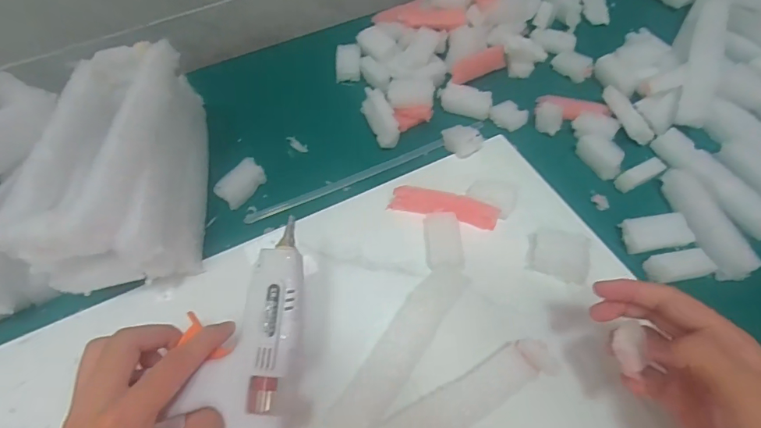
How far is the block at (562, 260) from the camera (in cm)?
37.9
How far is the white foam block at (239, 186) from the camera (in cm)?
43.9
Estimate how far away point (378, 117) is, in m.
0.463
